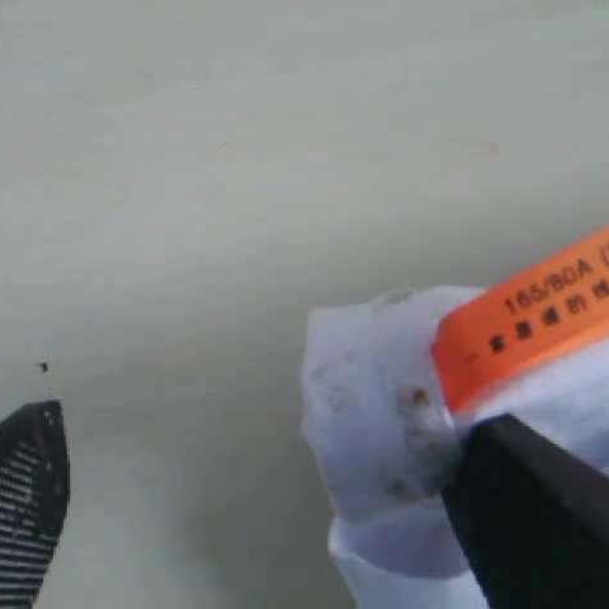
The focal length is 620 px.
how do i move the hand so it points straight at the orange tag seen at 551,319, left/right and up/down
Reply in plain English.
About 4.2 cm to the right and 3.5 cm up.
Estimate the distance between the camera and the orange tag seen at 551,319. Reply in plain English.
It's about 8.9 cm away.
